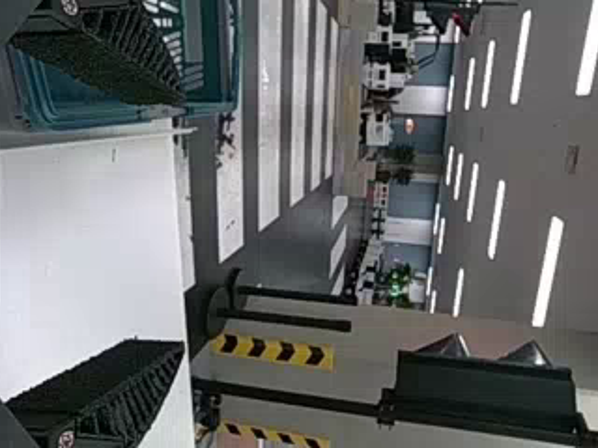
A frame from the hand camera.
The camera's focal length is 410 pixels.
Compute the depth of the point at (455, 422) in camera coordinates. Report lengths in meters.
1.563 m.

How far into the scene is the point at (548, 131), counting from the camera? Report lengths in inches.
166.6 in.

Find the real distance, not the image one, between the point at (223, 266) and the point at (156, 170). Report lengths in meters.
2.185 m.

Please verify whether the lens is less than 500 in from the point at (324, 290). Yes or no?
Yes.

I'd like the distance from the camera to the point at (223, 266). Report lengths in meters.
2.763 m.

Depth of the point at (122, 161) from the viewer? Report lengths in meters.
0.555 m.

